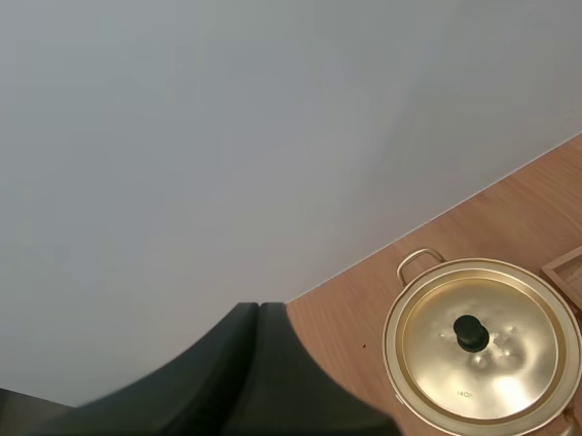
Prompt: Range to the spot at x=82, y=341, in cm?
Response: 53.1 centimetres

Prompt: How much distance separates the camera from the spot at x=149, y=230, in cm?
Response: 44.2 centimetres

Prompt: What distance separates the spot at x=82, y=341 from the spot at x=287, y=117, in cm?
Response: 40.0 centimetres

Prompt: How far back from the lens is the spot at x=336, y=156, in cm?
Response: 44.2 centimetres

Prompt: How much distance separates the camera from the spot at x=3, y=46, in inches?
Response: 11.8 inches

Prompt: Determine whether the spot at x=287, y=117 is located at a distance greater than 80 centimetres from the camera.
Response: No

